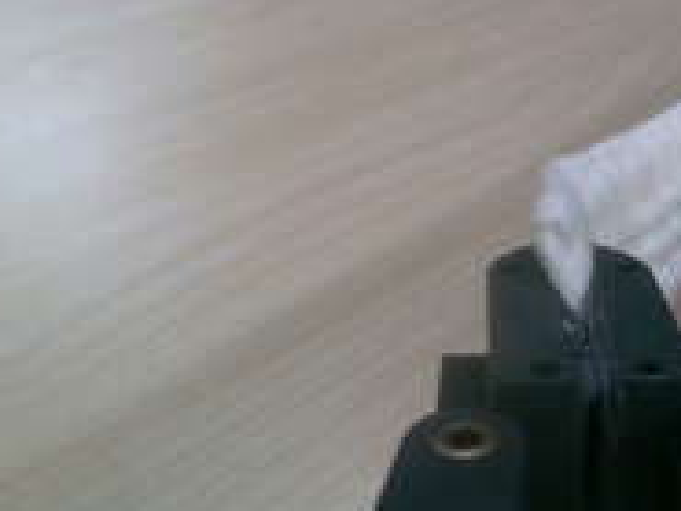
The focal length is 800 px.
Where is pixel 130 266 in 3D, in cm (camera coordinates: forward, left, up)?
(27.2, 6.6, -0.4)

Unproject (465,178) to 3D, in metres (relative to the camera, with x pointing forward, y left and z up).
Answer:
(0.320, -0.051, 0.031)

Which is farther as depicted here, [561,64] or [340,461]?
[561,64]

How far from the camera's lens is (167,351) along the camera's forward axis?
249 millimetres

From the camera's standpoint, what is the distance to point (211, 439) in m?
0.228

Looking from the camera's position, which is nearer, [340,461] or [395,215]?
[340,461]

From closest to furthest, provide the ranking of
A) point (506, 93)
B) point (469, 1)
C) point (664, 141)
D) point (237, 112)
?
point (664, 141), point (237, 112), point (506, 93), point (469, 1)

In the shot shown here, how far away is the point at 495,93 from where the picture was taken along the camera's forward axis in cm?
36.9

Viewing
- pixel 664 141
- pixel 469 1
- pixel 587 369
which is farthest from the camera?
pixel 469 1

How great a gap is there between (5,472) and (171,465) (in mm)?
39

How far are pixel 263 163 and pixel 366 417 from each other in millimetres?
121

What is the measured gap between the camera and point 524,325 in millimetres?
87

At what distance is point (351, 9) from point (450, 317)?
8.19 inches

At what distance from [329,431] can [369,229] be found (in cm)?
8.7

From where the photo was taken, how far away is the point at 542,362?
0.079m

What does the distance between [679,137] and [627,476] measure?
0.301 feet

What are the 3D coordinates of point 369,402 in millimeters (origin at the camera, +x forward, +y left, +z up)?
(239, -9, -44)

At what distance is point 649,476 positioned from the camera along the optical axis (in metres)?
0.073

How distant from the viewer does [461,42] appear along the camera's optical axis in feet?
1.311

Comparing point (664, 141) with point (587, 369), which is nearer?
point (587, 369)

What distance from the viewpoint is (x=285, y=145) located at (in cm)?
32.5

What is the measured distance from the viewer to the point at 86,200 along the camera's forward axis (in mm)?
293

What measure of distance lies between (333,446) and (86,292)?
9.3 cm
